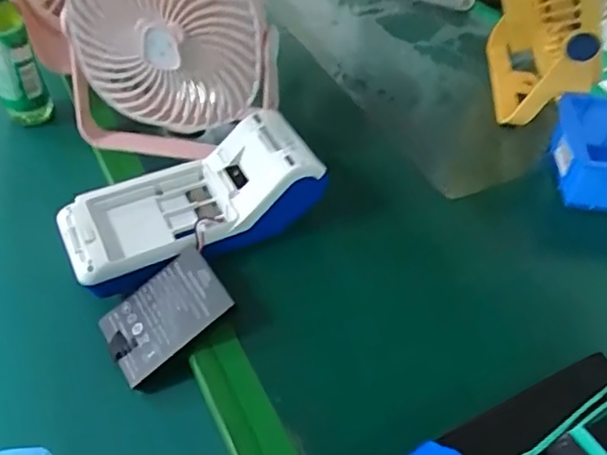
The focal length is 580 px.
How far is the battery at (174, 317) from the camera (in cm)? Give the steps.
Endpoints: (113, 356), (215, 273)
Real size: about 8.6 cm
Apparent size = sqrt((215 - 113)^2 + (356 - 273)^2) = 132 px
Depth = focal length * real size / apparent size = 580 * 8.6 / 132 = 37.8 cm
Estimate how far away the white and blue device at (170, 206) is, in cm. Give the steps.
Endpoints: (71, 267), (314, 152)
Real size: about 19.5 cm
Apparent size = sqrt((314 - 71)^2 + (267 - 152)^2) = 269 px
Depth = focal length * real size / apparent size = 580 * 19.5 / 269 = 42.0 cm
